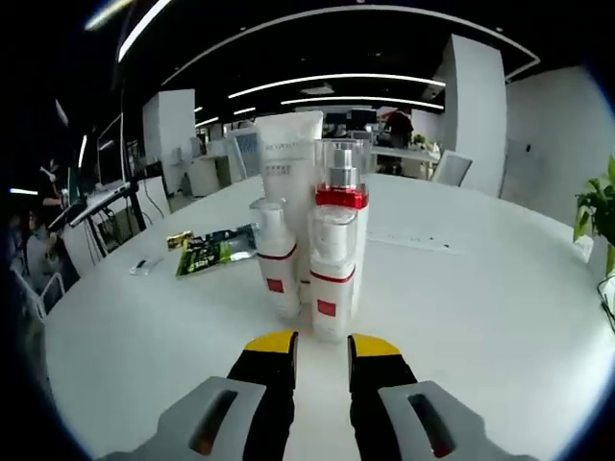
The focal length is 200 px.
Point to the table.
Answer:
(500,318)

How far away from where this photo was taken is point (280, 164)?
15.1cm

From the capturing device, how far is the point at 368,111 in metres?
3.895

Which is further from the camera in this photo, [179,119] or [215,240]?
[179,119]

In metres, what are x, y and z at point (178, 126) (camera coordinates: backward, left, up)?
(-3.003, 3.020, 2.442)

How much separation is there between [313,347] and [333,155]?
164mm

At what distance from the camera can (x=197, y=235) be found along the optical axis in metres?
0.366

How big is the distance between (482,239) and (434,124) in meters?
5.737

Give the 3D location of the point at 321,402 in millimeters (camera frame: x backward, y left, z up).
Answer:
(-121, -1, -126)

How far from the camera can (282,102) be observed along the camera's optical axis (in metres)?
4.374

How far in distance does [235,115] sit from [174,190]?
8.561ft

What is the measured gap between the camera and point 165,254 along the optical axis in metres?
0.303

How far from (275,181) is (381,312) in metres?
0.168

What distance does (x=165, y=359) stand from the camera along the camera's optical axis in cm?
13.5

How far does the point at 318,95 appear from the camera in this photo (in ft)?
14.295

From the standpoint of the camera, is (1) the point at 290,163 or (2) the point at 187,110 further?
(2) the point at 187,110

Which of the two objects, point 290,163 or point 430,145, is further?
point 430,145

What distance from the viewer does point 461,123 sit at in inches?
65.49
